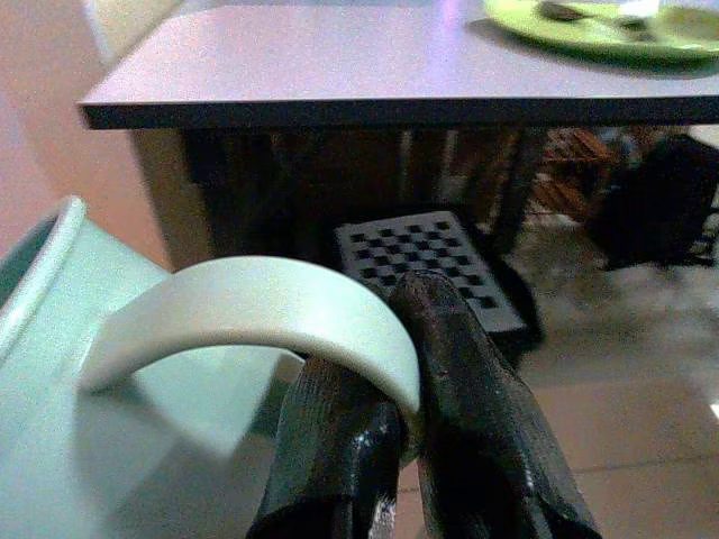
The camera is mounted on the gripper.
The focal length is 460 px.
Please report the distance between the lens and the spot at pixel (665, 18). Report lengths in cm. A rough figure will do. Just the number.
46

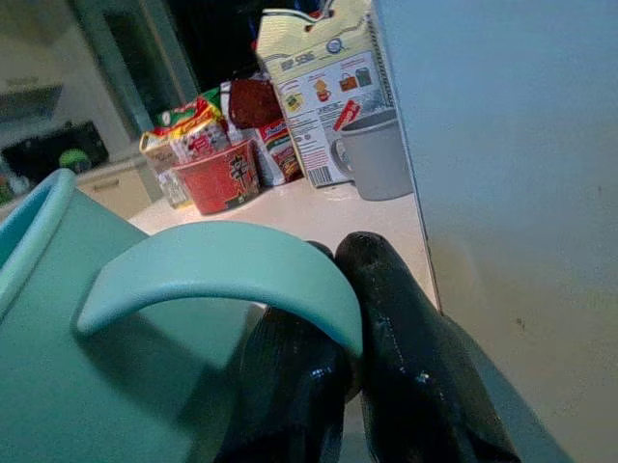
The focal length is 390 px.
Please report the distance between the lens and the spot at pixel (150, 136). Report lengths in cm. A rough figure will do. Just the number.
68

